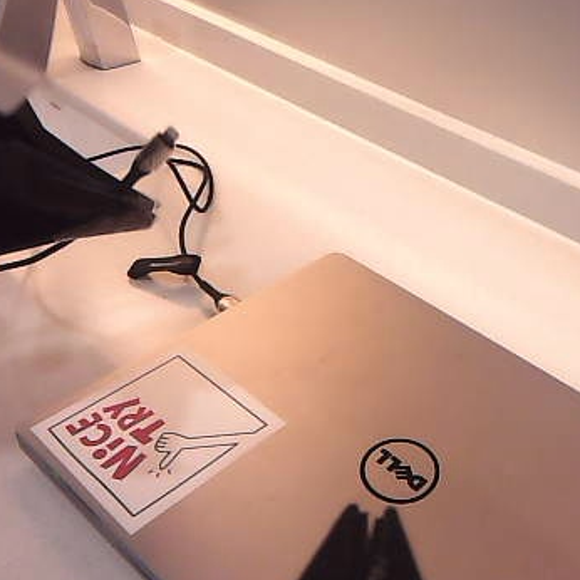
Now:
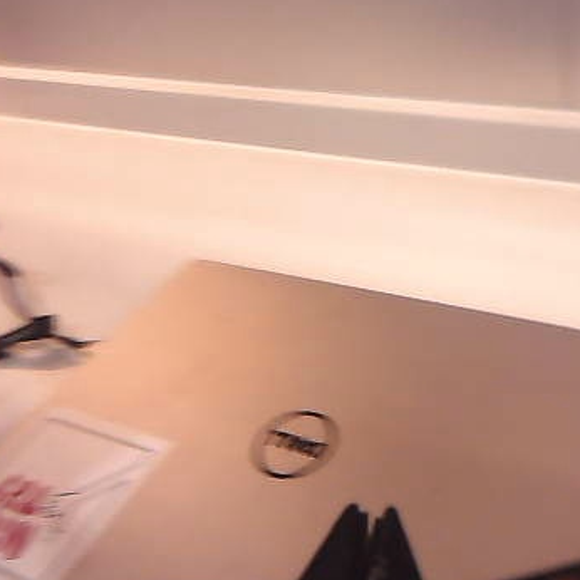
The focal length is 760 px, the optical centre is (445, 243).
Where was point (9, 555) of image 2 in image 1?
[113, 474]
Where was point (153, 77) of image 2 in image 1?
[340, 68]
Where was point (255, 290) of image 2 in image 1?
[389, 303]
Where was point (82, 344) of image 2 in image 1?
[219, 295]
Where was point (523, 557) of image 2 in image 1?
out of view
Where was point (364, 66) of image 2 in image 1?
[546, 128]
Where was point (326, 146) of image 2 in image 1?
[478, 186]
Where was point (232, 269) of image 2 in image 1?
[371, 274]
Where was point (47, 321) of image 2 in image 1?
[198, 261]
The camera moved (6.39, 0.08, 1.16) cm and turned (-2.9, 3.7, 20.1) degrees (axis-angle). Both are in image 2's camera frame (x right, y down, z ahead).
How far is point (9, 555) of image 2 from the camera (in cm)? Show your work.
In image 1: (113, 474)
Lens distortion: small
Corrected for the turn = (113, 474) rotated by (2.9, -3.7, -20.1) degrees = (156, 548)
Parallax in x = 156 - 9 = 147 px
Pixels from centre = 156 - 445 = -289 px
Depth = (focal length * move right - pixels from centre * move ahead) / parallax = (760 * 6.39 - (-289) * 1.16) / 147 = (4856.4 - (-335.24)) / 147 = 5191.64 / 147 = 35.3 cm
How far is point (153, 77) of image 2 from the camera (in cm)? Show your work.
In image 1: (340, 68)
Lens distortion: small
Corrected for the turn = (340, 68) rotated by (2.9, -3.7, -20.1) degrees = (227, 82)
Parallax in x = 227 - 153 = 74 px
Pixels from centre = 227 - 445 = -218 px
Depth = (focal length * move right - pixels from centre * move ahead) / parallax = (760 * 6.39 - (-218) * 1.16) / 74 = (4856.4 - (-252.88)) / 74 = 5109.28 / 74 = 69.0 cm
